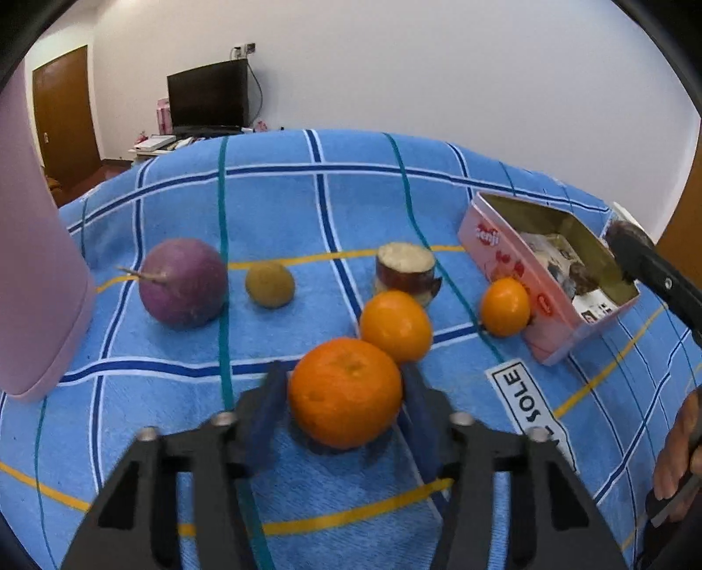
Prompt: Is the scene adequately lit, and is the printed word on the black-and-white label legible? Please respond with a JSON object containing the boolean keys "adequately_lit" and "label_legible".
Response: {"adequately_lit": true, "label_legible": true}

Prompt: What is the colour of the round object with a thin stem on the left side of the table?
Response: Dark purple

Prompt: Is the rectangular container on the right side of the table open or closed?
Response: Open

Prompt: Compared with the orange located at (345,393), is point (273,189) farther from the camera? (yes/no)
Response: yes

